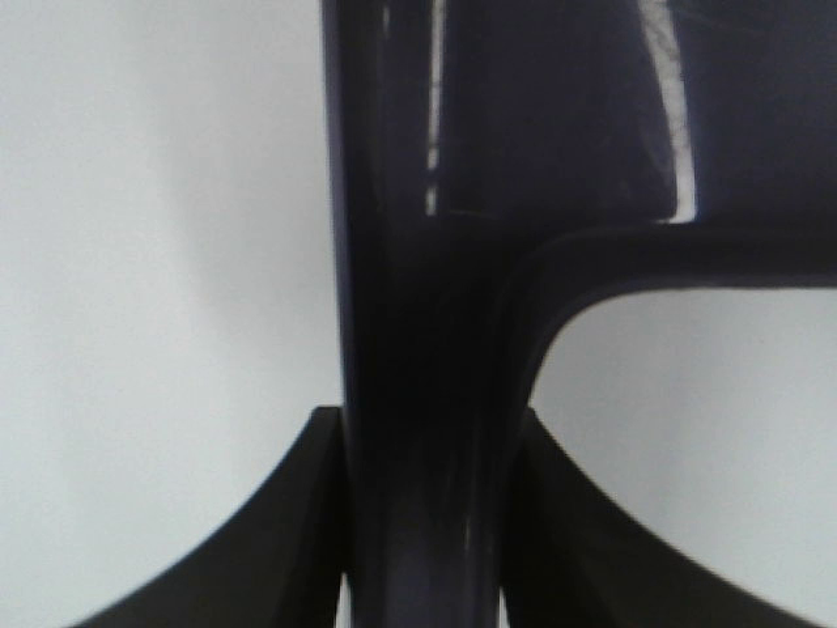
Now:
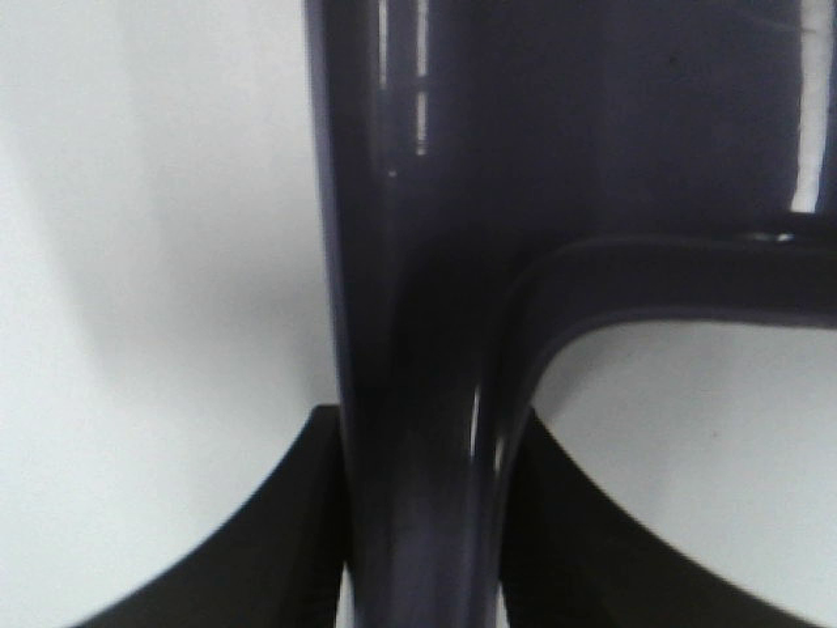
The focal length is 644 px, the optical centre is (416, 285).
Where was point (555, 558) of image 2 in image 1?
on the gripper
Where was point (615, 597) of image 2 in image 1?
on the gripper
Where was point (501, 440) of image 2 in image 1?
on the gripper
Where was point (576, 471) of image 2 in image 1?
on the gripper
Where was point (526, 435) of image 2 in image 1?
on the gripper
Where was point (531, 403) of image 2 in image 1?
on the gripper
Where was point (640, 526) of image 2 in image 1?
on the gripper
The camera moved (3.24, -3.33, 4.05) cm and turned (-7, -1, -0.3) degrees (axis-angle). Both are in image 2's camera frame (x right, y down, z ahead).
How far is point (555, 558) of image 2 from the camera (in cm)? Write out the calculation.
In image 1: it moves with the camera, so can't triangulate
Estimated depth ≈ 7.6 cm
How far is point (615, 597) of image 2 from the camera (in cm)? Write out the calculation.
In image 1: it moves with the camera, so can't triangulate
Estimated depth ≈ 6.4 cm
